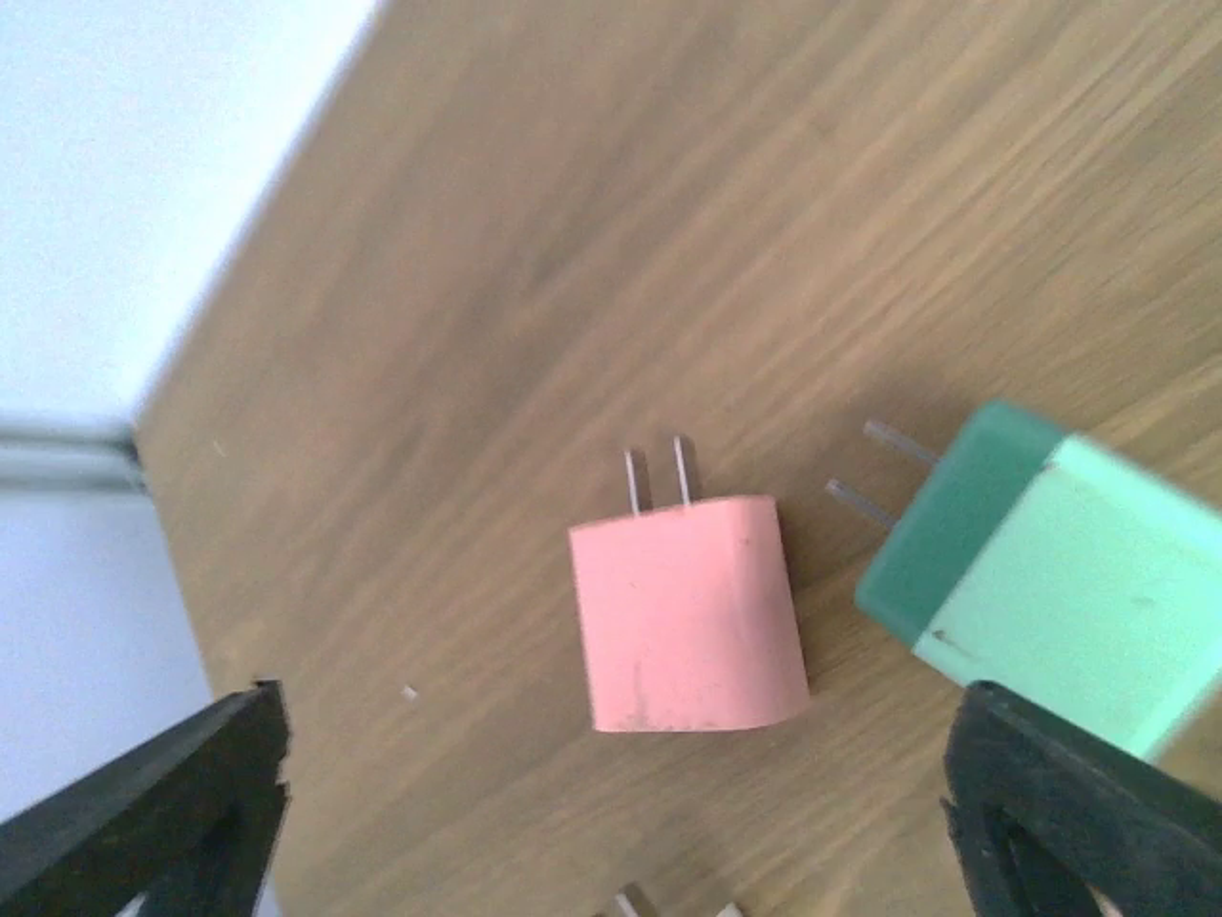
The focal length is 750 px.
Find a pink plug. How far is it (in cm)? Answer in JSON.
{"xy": [684, 616], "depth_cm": 14.2}
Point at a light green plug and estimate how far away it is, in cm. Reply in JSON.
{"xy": [1060, 574], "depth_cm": 10.6}
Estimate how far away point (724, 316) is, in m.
0.170
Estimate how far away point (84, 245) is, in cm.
28.6
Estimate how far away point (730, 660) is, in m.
0.137
